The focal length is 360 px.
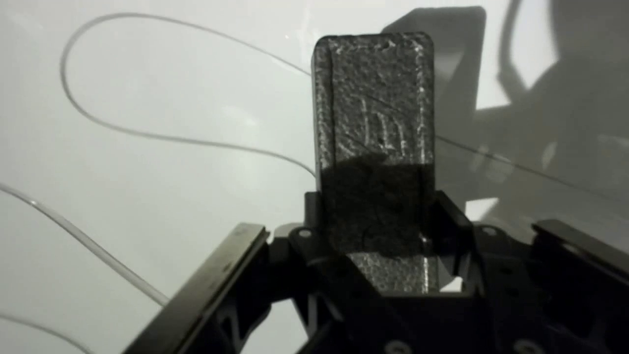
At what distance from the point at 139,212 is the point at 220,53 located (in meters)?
0.134

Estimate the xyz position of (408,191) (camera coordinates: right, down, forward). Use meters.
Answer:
(0.039, 0.006, 0.151)

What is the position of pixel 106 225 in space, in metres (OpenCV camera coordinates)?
(-0.160, 0.037, 0.278)

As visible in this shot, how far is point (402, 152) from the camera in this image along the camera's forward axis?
151 millimetres

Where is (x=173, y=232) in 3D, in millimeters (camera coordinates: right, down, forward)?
(-107, 42, 276)

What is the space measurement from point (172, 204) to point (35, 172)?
106mm

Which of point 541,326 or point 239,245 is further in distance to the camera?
point 239,245

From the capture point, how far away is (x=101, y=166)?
0.874 ft

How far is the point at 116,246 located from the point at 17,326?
4.69 inches

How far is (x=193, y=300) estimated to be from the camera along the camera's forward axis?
90 mm

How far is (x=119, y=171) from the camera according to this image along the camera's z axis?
266 mm

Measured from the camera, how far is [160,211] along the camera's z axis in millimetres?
272

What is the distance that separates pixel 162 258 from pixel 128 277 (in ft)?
0.108

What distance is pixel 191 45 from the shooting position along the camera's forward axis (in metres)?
0.243

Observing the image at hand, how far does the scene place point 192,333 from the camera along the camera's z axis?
8.1cm

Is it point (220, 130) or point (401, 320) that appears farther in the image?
point (220, 130)

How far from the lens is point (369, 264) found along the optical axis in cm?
15.3

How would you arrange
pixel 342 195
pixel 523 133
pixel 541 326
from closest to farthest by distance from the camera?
pixel 541 326 < pixel 342 195 < pixel 523 133

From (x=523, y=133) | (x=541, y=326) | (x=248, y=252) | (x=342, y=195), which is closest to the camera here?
(x=541, y=326)

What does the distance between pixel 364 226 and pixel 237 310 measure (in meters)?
0.068

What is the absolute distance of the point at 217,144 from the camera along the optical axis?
0.842 ft

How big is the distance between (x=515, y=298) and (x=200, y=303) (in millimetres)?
77

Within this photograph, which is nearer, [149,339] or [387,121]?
[149,339]
